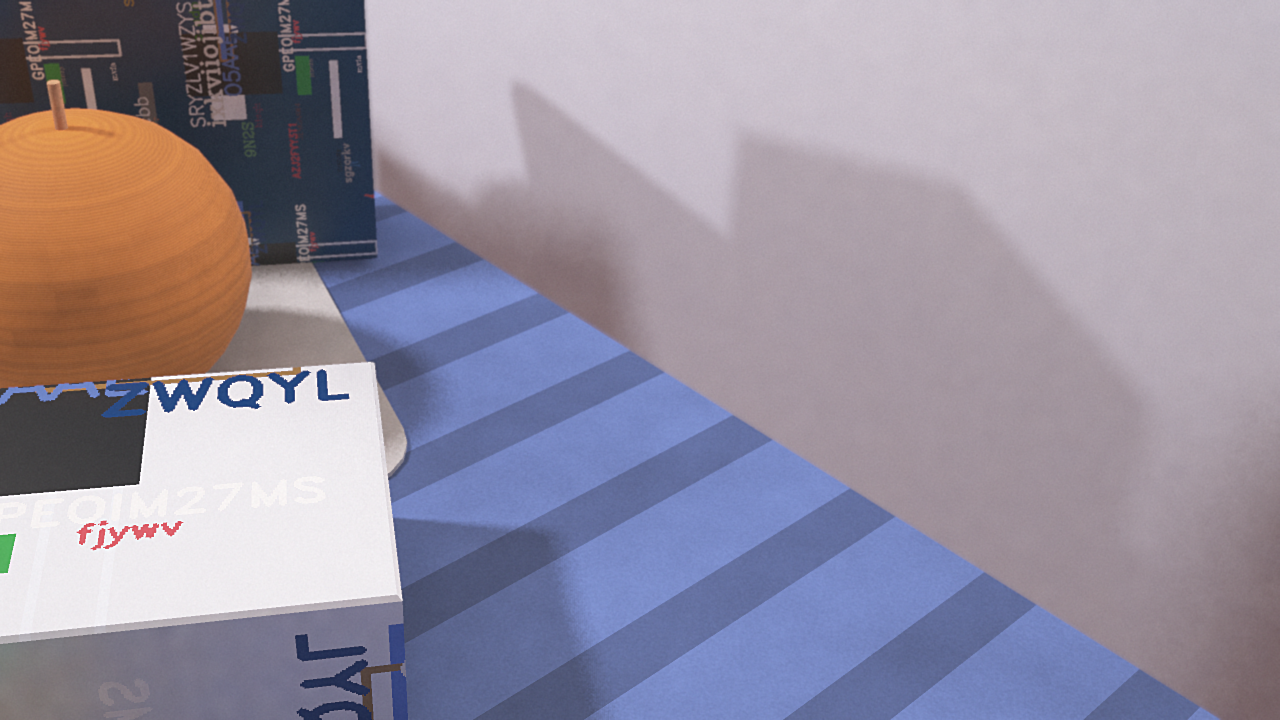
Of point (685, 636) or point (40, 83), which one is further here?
point (40, 83)

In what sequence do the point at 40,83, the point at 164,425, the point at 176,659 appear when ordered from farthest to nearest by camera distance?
the point at 40,83, the point at 164,425, the point at 176,659

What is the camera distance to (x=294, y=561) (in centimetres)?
22.9

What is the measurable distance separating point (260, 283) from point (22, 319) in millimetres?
97

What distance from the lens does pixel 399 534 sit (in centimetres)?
29.6

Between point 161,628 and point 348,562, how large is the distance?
1.18 inches

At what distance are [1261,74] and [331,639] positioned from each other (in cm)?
43.0

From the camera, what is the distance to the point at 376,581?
226mm

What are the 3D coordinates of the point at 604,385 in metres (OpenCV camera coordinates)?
(-0.009, 0.006, 0.347)

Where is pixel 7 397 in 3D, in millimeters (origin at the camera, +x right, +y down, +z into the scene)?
(-117, 7, 262)

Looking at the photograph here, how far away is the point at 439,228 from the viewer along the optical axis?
971 millimetres

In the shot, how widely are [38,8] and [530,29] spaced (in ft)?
1.665

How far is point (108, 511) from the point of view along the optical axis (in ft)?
0.776

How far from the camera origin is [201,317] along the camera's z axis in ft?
0.989

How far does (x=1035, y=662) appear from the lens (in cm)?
27.5

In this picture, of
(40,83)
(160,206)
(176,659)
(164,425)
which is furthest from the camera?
(40,83)

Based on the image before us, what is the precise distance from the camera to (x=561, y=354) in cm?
35.8

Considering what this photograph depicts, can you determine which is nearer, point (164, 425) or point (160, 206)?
point (164, 425)

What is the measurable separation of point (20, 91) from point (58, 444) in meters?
0.131

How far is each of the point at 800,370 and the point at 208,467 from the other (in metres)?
0.531

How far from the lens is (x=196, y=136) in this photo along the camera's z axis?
360 mm

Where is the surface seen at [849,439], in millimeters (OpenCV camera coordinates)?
(110, 42, 744)

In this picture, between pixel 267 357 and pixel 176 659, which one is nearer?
pixel 176 659
